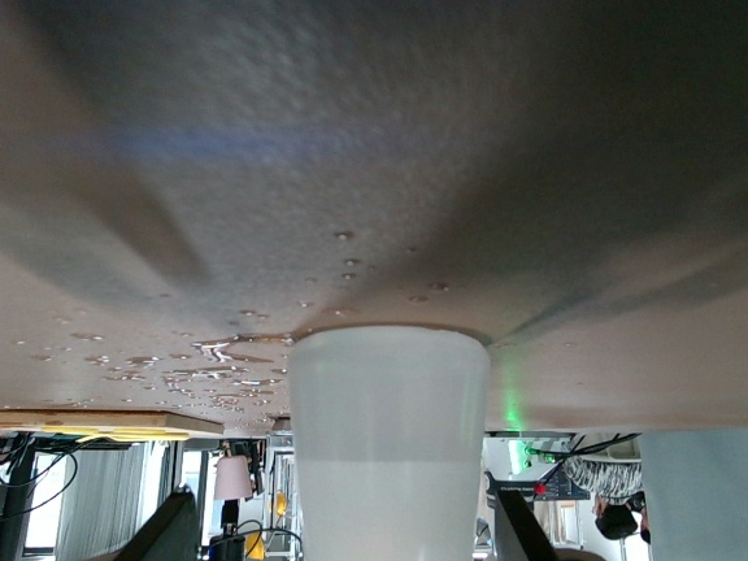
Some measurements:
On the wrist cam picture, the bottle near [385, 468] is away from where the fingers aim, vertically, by 1.6 cm up.
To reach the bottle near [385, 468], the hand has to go right.
